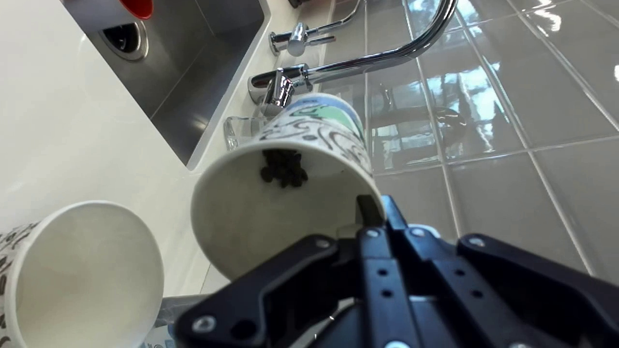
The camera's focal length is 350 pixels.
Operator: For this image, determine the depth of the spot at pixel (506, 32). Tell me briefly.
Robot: Somewhere near 66.4 cm.
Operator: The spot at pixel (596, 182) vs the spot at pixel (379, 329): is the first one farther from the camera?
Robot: yes
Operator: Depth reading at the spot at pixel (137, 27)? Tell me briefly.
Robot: I'd say 64.8 cm.
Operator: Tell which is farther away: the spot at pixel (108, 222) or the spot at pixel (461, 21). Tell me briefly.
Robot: I think the spot at pixel (461, 21).
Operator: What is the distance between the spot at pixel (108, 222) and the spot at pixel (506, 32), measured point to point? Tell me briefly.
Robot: About 72.7 cm, straight-line.
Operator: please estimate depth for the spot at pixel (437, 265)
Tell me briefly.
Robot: About 10.2 cm from the camera.
